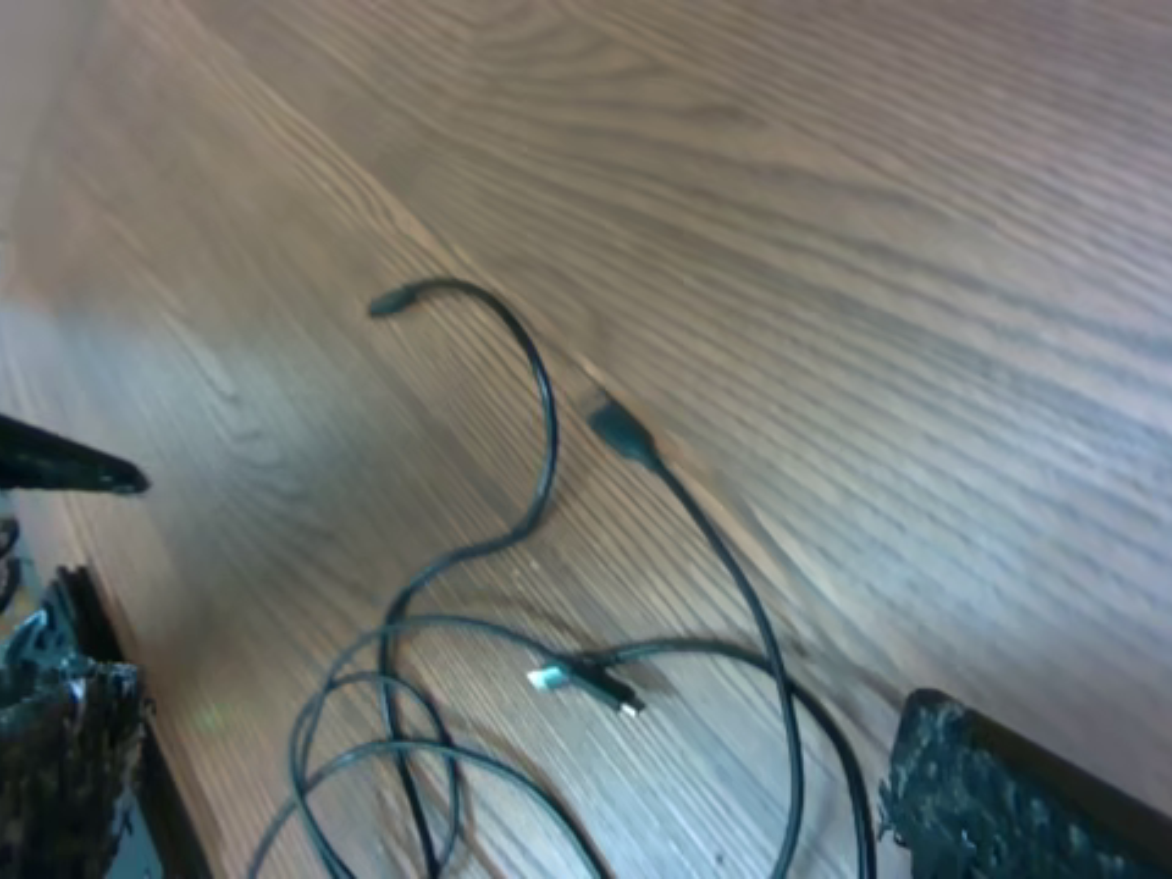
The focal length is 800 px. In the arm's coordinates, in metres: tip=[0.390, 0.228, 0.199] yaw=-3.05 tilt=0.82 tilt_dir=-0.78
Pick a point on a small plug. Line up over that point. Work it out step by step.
Small plug: at (562, 675)
Spot straight below the gripper: (876, 628)
Gap right in the picture ≈ -0.123 m
Gap up in the picture ≈ -0.025 m
Picture right, in the arm's axes = (cos(yaw), sin(yaw)) = (cos(-3.05), sin(-3.05)) = (-0.996, -0.091)
Picture up, in the arm's axes = (-sin(yaw), cos(yaw)) = (0.091, -0.996)
Move = gap right × picture right + gap up × picture up = -0.123 × (-0.996, -0.091) + (-0.025) × (0.091, -0.996) = (0.120, 0.036) m
Target = tip + move = (0.390, 0.228) + (0.120, 0.036) = (0.510, 0.264) m
Distance to move = √(0.120² + 0.036²) = 0.125 m
Already lined up (within 0.02 m)? 0.125 ≥ 0.02, so no
